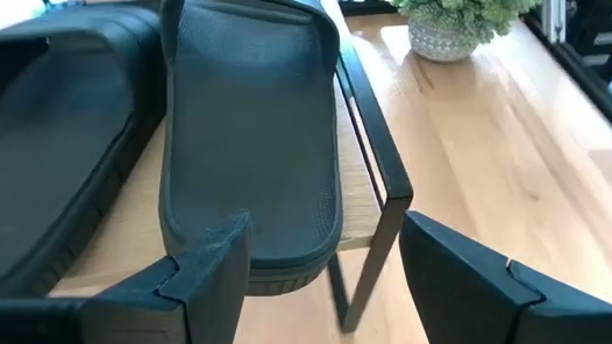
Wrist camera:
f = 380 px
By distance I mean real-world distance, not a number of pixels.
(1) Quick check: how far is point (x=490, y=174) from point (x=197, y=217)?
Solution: The distance is about 32.5 cm.
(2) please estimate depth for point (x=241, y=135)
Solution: Point (x=241, y=135) sits about 17.3 cm away.
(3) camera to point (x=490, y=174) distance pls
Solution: Maybe 37.7 cm.
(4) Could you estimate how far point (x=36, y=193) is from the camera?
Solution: The camera is 16.5 cm from point (x=36, y=193).
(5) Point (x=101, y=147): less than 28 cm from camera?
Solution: Yes.
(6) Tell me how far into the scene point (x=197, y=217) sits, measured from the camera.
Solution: Approximately 14.0 cm.
